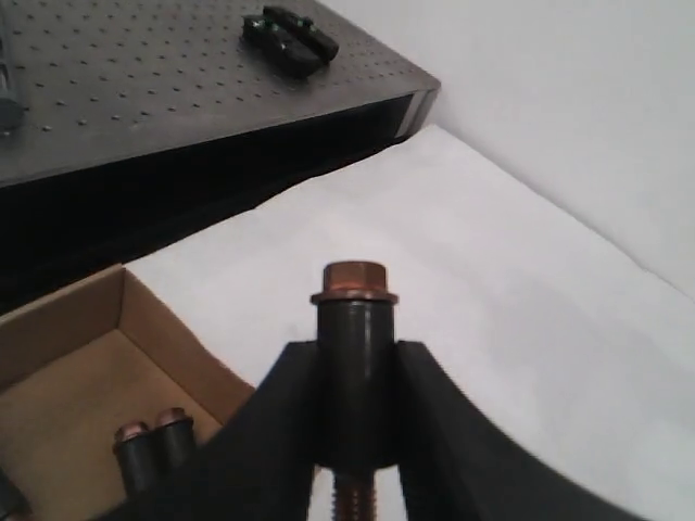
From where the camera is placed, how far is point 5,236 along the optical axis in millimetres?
319

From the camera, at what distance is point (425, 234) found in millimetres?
531

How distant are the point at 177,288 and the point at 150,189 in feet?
0.268

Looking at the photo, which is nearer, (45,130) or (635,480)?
(45,130)

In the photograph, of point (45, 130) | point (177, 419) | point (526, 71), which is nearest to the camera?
point (177, 419)

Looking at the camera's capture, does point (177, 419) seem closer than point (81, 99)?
Yes

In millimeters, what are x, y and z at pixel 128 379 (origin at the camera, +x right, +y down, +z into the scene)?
(-123, 80, 303)

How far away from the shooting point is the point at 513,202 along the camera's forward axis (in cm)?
65.7

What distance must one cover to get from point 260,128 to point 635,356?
1.326ft

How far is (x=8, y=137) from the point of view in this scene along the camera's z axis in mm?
322

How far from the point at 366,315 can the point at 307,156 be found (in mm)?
454

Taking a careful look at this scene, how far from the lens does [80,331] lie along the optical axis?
11.88 inches

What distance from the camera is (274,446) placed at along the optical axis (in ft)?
0.248

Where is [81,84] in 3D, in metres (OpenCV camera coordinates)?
(-0.194, -0.112, 0.394)

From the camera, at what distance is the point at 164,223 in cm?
42.5

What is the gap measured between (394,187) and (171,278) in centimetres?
28.4

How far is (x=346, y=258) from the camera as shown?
0.456 m

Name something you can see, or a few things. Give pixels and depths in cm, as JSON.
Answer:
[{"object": "sleeve", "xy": [357, 342], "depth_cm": 11.0}]
